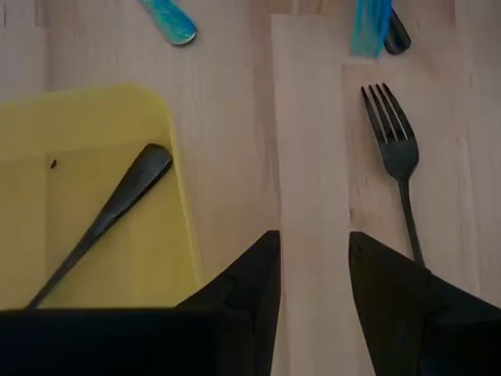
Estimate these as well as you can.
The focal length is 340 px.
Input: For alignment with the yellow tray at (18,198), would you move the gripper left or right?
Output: I'd say left.
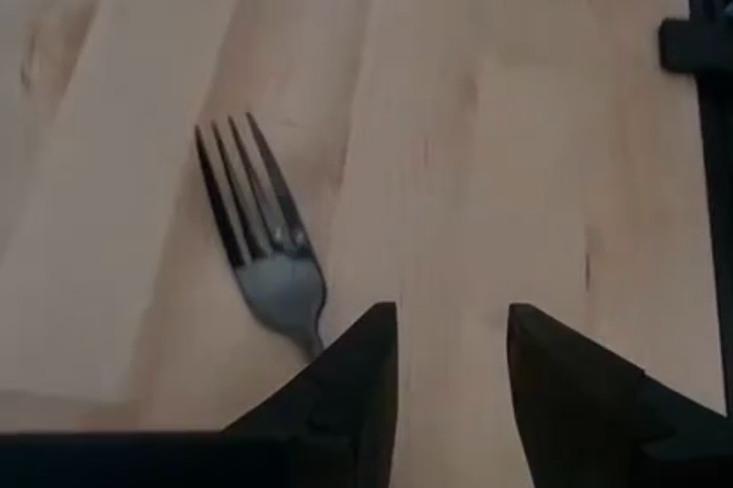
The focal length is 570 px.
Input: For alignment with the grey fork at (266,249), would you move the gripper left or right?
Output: I'd say left.
